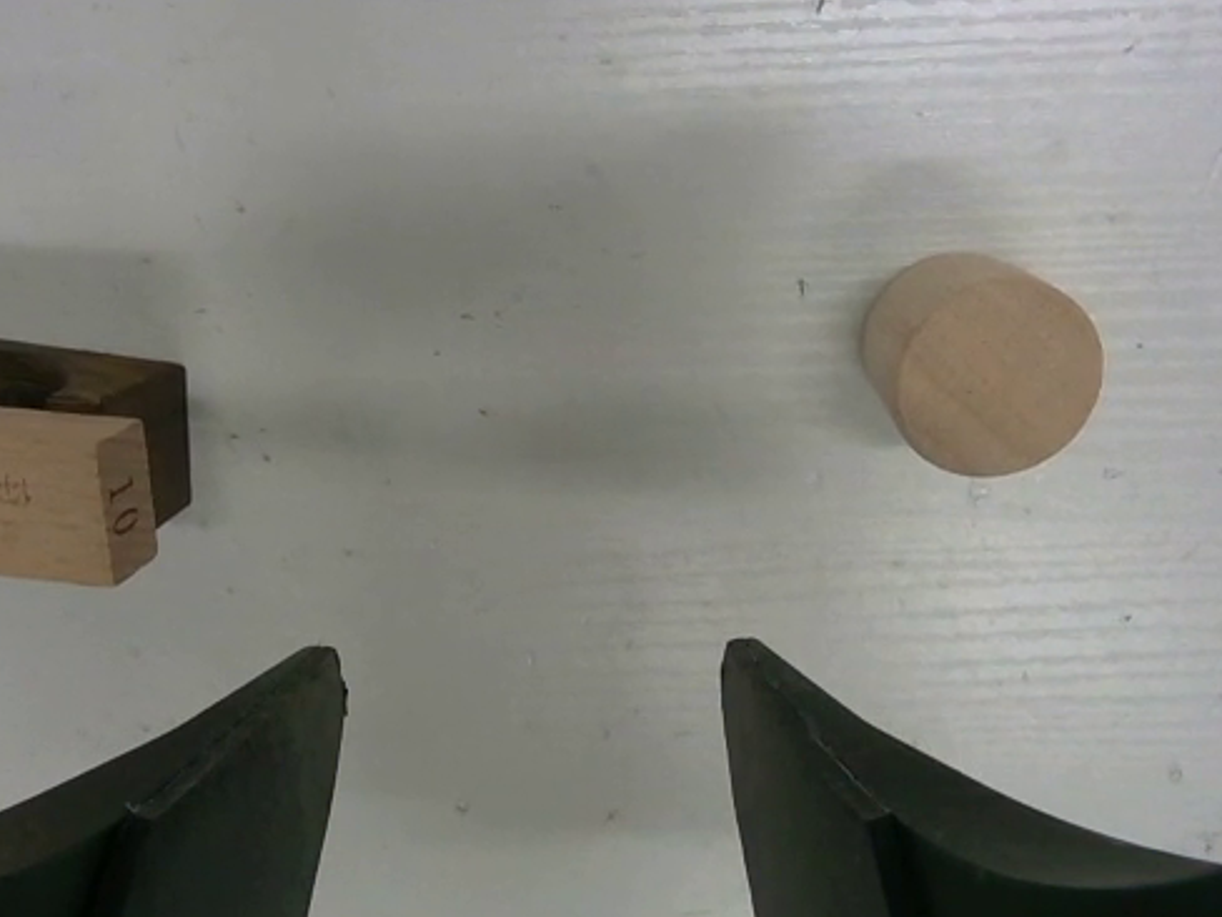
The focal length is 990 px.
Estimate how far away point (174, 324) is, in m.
0.185
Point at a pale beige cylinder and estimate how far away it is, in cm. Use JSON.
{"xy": [987, 364], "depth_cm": 13.9}
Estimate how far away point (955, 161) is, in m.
0.157
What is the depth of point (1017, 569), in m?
0.181
